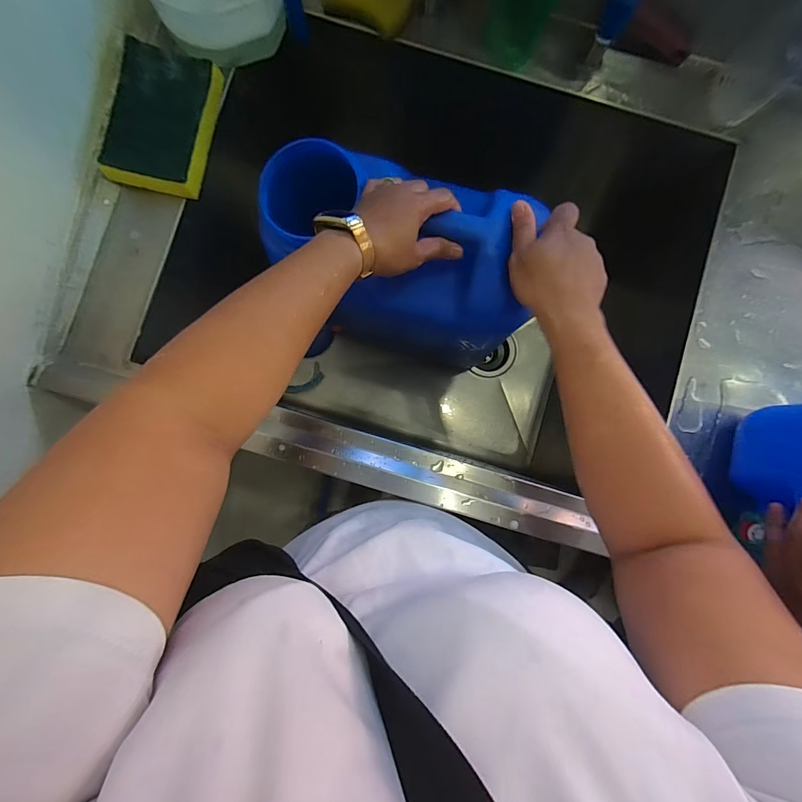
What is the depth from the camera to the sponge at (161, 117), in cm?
43.7
